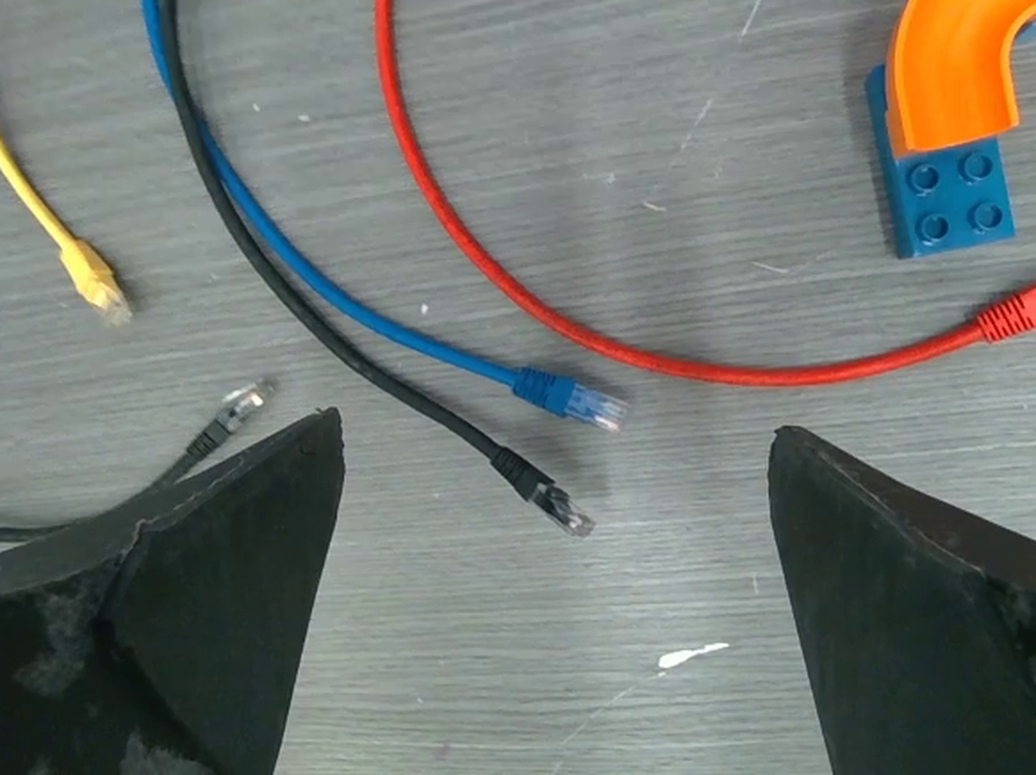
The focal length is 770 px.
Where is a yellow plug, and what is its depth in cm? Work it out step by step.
Position in the image: (88, 268)
Endpoints: (73, 243), (120, 325)
Apparent size = √((120 − 73)² + (325 − 243)²) = 95 px
Physical size ≈ 3.8 cm
Depth = focal length × physical size ÷ apparent size = 770 × 3.8 ÷ 95 = 30.8 cm
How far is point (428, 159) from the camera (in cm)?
29.8
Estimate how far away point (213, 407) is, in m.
0.321
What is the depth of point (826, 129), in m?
0.270
